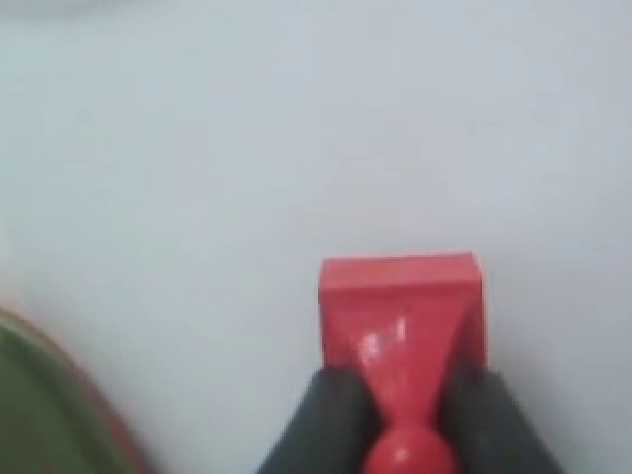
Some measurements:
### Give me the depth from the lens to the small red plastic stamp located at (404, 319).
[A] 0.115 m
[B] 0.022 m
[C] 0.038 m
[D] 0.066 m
[A]

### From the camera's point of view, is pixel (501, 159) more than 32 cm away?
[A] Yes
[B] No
[B]

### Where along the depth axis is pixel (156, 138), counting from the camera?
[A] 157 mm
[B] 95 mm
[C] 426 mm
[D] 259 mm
[A]

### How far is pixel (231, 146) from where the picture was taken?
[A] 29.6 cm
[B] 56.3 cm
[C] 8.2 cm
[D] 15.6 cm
[D]

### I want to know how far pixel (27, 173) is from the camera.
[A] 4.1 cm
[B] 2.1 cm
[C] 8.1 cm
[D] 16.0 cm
[D]

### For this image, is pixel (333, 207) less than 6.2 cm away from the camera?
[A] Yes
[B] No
[B]

